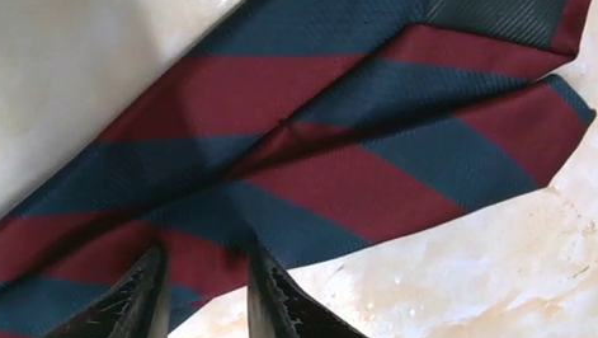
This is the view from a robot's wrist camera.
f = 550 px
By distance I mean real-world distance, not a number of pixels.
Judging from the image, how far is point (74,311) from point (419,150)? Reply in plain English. Close to 11 cm.
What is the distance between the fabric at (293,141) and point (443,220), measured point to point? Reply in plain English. About 6 cm apart.
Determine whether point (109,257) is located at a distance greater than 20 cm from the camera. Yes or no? No
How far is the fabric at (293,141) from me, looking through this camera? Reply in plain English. Close to 15 cm.
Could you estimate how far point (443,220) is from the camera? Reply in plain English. Close to 18 cm.
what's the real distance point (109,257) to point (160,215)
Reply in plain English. roughly 2 cm
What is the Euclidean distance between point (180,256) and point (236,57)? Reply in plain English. 6 cm or so.
